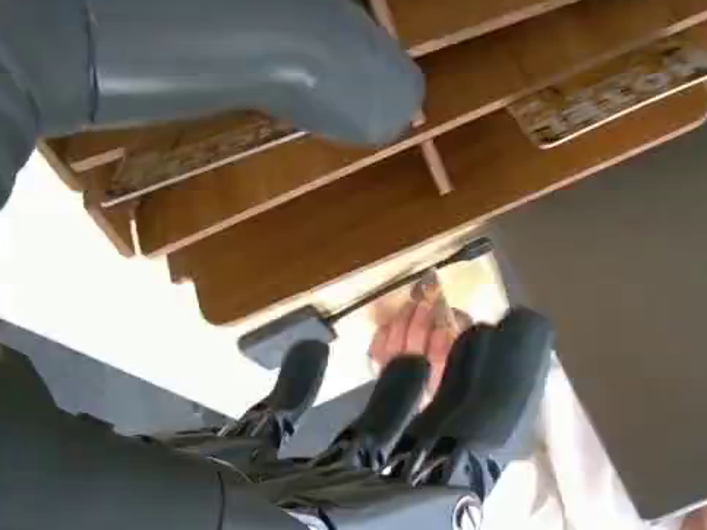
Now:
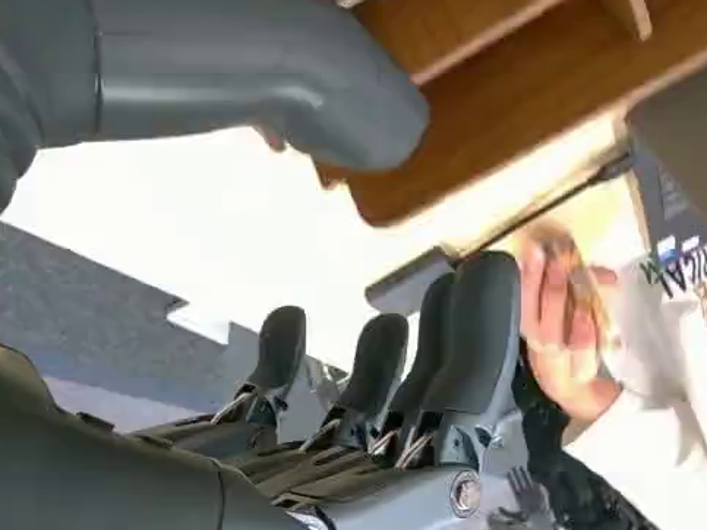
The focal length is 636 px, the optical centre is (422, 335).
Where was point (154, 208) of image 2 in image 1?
[23, 259]
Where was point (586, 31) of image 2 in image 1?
[404, 178]
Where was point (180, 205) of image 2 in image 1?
[50, 258]
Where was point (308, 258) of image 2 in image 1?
[180, 309]
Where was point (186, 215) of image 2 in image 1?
[56, 267]
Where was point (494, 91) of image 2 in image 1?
[326, 217]
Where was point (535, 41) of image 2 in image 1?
[364, 180]
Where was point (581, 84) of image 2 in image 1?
[396, 222]
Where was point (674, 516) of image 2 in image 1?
out of view
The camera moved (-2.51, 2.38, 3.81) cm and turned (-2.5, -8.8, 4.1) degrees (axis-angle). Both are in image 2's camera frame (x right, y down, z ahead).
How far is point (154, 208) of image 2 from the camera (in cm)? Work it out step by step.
Match in image 1: (23, 259)
Lens distortion: small
Without the rotation = (23, 259) rotated by (2.5, 8.8, -4.1) degrees = (142, 261)
Parallax in y = 261 - 208 = 53 px
Pixels from centre = 261 - 335 = -74 px
Depth = (focal length * move down - pixels from centre * move ahead) / parallax = (636 * 2.38 - (-74) * 3.81) / 53 = (1513.68 - (-281.94)) / 53 = 1795.62 / 53 = 33.9 cm
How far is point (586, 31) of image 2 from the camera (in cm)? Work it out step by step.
Match in image 1: (404, 178)
Lens distortion: small
Without the rotation = (404, 178) rotated by (2.5, 8.8, -4.1) degrees = (490, 145)
Parallax in y = 145 - 31 = 114 px
Pixels from centre = 145 - 335 = -190 px
Depth = (focal length * move down - pixels from centre * move ahead) / parallax = (636 * 2.38 - (-190) * 3.81) / 114 = (1513.68 - (-723.9)) / 114 = 2237.58 / 114 = 19.6 cm
